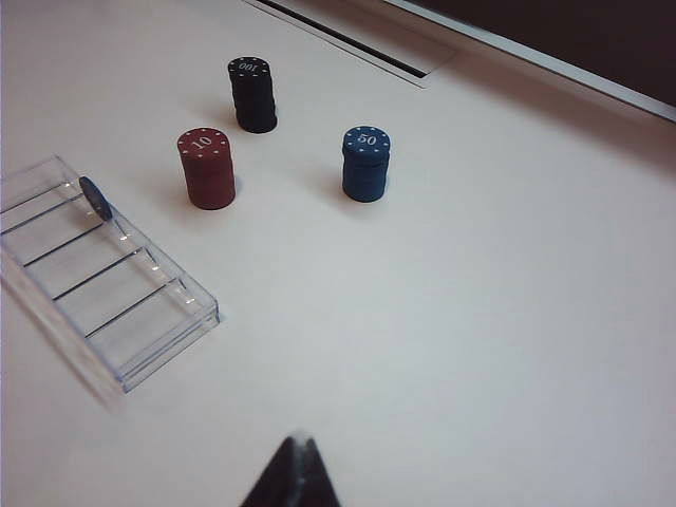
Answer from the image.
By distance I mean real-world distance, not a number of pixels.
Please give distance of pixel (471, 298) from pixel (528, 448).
11.2cm
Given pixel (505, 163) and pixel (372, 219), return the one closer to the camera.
pixel (372, 219)
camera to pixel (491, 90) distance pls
57.0cm
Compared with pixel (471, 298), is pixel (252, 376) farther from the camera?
no
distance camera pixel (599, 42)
55.0cm
